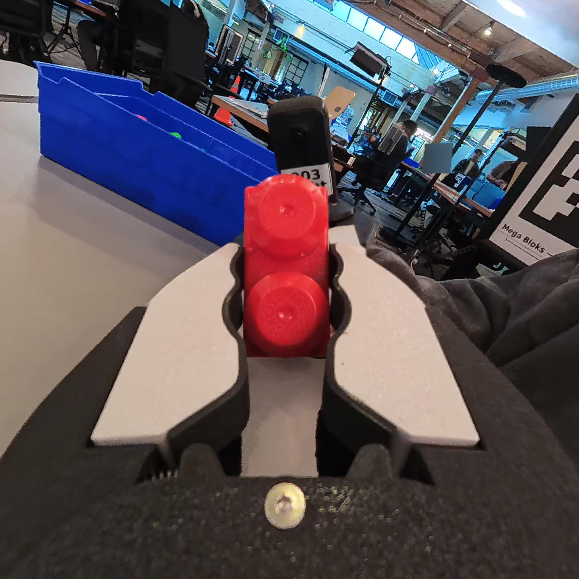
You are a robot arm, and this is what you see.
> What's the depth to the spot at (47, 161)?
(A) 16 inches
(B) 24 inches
A
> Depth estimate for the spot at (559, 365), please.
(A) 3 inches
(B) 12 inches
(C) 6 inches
B
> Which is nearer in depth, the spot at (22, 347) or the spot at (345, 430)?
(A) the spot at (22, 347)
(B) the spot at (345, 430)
B
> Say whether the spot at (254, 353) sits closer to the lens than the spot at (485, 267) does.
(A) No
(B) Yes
B
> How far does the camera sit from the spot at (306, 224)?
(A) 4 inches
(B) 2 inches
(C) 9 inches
A
